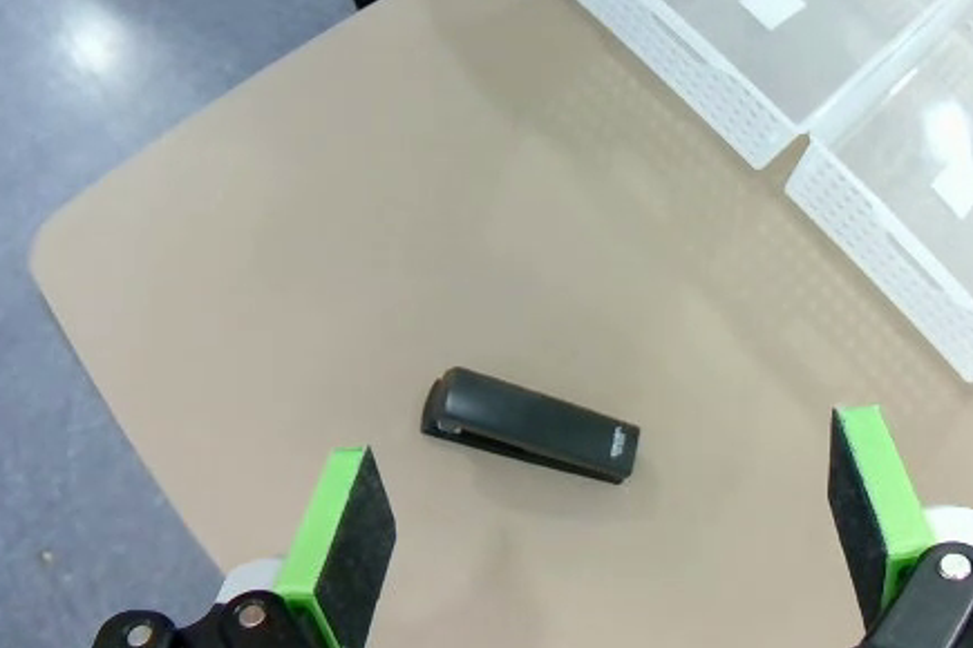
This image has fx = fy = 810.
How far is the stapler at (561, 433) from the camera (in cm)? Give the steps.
Actual span ≈ 11.7 cm
Edges: (429, 397), (635, 454)
Span in the image = √((635 − 429)² + (454 − 397)²) = 214 px
Distance = focal length × actual span / span in the image = 810 × 11.7 / 214 = 44.3 cm
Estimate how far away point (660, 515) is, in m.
0.45
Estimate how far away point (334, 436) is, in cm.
44.3
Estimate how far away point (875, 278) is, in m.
0.53
